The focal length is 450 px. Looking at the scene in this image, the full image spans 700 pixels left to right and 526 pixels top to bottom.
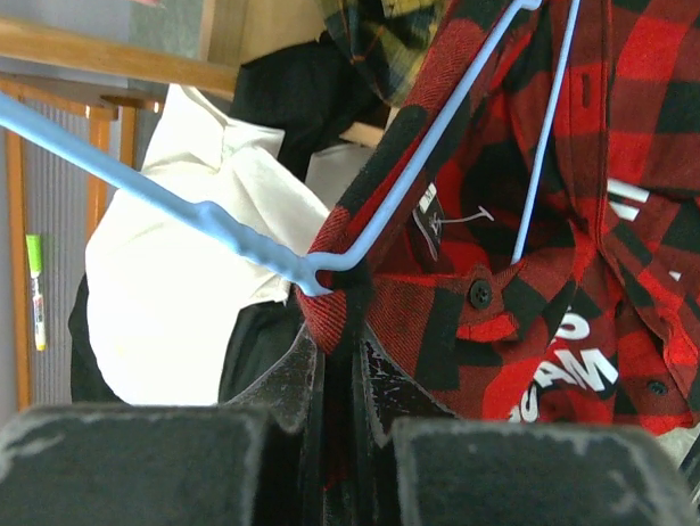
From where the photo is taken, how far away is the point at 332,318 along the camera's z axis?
0.362 feet

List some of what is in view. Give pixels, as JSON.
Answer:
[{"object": "light-blue wire hanger", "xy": [414, 171]}]

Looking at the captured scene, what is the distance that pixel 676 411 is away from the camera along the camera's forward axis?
313 mm

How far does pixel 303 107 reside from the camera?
1.213ft

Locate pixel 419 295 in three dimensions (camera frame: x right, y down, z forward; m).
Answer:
(0.026, 0.012, 0.169)

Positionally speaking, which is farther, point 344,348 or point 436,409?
point 344,348

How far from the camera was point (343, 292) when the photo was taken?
111mm

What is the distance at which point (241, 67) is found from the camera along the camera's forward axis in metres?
0.308

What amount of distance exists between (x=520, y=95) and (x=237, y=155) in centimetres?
21.6

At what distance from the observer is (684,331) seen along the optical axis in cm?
28.8

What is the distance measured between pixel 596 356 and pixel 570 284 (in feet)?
0.359

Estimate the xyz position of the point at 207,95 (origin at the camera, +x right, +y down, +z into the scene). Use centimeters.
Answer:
(-12.3, -14.5, 38.4)

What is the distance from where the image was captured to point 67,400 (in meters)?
0.598

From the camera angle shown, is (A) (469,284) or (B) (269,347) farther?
(A) (469,284)

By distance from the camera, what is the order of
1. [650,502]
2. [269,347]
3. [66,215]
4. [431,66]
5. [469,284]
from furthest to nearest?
[66,215], [469,284], [431,66], [269,347], [650,502]

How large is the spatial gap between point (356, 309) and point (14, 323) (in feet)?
1.927

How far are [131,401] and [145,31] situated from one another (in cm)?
43.5

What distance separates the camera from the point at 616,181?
0.318m
